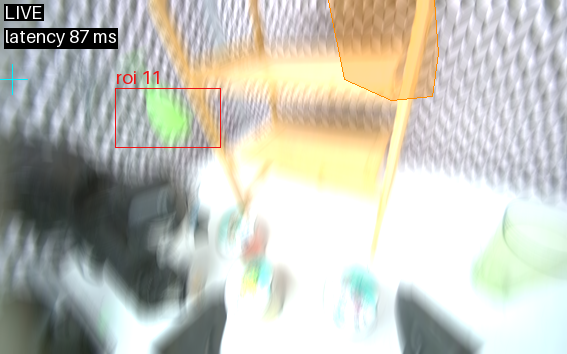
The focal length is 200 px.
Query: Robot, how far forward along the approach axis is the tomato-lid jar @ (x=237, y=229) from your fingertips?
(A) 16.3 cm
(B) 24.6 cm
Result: (B)
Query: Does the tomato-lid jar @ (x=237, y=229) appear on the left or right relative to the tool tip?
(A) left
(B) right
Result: (A)
